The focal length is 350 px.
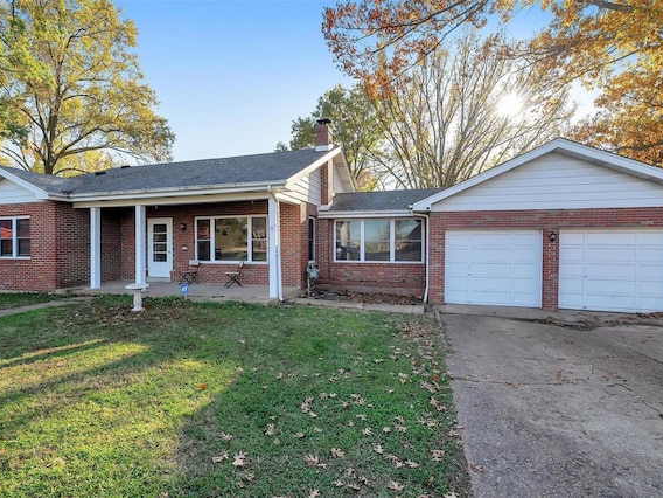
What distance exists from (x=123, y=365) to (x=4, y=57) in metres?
13.5

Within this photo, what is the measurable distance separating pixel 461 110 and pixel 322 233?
12.4 m

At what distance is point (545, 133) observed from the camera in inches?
743

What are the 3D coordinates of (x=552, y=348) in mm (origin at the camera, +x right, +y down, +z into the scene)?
(3819, 1730, 6259)

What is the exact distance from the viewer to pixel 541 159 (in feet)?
31.0

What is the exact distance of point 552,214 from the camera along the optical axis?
9389 mm

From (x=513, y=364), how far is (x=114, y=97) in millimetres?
25982

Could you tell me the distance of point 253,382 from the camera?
4.36m

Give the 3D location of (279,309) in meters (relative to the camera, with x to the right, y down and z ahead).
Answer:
(-1.28, 1.47, 8.56)

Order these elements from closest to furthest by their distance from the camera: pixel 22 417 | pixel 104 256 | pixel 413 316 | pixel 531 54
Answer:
1. pixel 22 417
2. pixel 413 316
3. pixel 531 54
4. pixel 104 256

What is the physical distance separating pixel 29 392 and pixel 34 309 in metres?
5.77

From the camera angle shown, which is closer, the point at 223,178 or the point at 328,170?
the point at 223,178

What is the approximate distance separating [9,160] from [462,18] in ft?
95.3

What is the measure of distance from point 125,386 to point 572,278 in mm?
10277

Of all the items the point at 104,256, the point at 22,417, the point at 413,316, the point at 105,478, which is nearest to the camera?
the point at 105,478

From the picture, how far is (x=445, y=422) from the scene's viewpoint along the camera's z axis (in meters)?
3.60

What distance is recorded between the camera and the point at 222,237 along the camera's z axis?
12.1m

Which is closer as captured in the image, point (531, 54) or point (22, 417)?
point (22, 417)

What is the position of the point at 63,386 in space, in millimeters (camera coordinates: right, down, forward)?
(-3183, 1628, 4065)

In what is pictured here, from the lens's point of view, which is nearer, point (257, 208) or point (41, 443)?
point (41, 443)

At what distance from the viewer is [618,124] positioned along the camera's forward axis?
16764 mm

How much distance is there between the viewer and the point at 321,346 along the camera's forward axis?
586 cm

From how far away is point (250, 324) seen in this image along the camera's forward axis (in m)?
7.09
